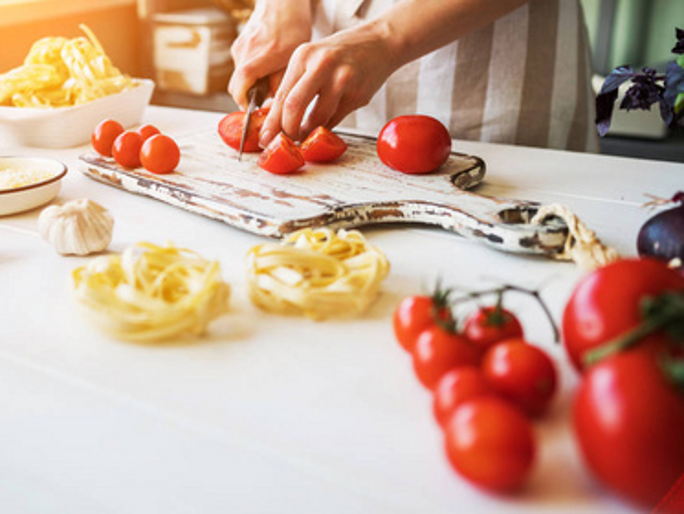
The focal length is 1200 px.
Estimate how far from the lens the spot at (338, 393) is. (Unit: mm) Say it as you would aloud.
Five hundred ninety-nine millimetres.
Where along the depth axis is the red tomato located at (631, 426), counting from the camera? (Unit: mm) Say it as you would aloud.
Five hundred thirteen millimetres.
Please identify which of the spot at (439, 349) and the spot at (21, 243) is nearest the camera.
The spot at (439, 349).
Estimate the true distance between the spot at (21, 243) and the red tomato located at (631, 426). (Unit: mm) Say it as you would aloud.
Four hundred seven millimetres.
